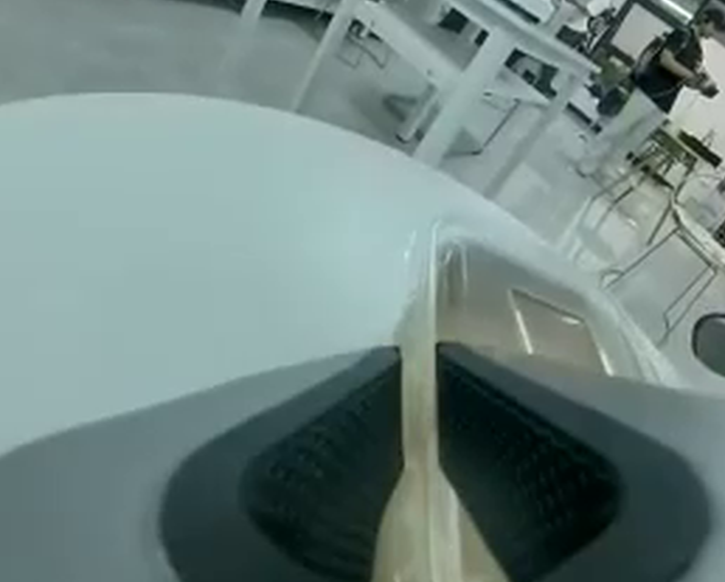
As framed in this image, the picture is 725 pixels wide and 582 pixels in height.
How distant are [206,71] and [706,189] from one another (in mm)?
5188

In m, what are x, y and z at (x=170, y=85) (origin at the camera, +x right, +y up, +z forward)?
(-0.673, 0.649, 1.265)

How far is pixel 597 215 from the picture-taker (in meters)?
2.572

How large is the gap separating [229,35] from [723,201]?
199.28 inches

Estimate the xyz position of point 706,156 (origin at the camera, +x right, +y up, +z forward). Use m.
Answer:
(2.180, 0.697, 2.109)

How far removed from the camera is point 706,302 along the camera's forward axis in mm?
2436

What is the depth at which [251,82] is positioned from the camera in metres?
1.524

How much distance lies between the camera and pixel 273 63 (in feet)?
5.600

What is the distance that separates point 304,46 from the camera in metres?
1.996

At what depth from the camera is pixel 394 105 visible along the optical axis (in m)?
2.053

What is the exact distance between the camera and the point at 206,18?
166.2 cm

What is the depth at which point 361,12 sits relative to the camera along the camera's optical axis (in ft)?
3.343

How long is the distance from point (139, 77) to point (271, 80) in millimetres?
577

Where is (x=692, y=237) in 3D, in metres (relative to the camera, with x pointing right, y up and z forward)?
(1.363, 0.130, 1.492)

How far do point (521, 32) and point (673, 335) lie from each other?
186.4cm

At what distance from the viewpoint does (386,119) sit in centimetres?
189.7
